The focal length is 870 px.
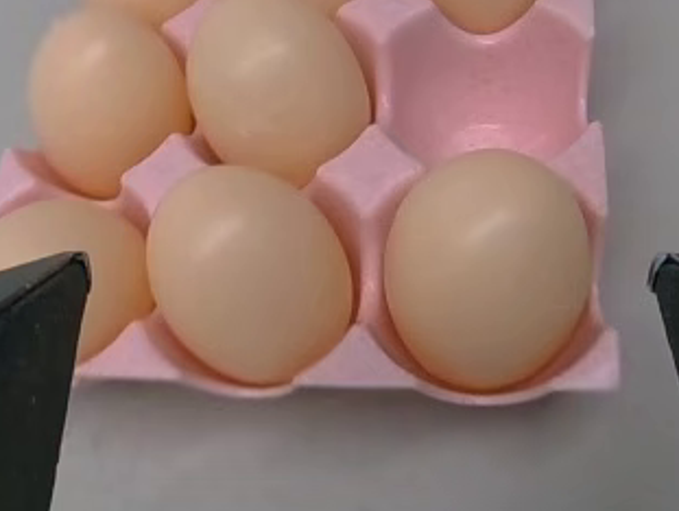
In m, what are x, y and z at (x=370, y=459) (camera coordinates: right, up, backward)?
(0.006, -0.040, -0.171)

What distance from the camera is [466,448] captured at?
169mm

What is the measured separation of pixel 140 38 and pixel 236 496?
0.336 ft

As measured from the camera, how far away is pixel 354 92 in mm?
181

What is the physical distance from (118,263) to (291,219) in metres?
0.04

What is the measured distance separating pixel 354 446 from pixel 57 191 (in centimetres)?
8.6

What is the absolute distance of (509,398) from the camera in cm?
15.4

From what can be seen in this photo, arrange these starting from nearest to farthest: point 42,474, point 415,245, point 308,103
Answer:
point 42,474 < point 415,245 < point 308,103

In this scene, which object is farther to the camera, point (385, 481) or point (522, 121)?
point (522, 121)

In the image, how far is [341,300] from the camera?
0.16 meters

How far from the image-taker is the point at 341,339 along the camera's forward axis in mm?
162

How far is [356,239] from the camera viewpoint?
16.9cm

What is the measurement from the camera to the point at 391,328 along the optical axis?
164 mm

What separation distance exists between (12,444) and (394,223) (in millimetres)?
98

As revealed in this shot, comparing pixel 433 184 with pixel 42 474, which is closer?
pixel 42 474

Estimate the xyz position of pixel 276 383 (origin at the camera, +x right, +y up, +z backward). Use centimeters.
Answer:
(-1.2, -2.4, -16.1)

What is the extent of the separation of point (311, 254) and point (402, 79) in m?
0.05

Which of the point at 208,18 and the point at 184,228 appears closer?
the point at 184,228

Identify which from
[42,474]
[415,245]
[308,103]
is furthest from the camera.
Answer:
[308,103]

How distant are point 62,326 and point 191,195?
71 millimetres

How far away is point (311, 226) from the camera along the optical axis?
16.2 centimetres

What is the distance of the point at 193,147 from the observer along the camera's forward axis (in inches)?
7.18

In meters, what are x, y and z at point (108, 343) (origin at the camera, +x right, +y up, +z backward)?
(-0.044, -0.017, -0.164)
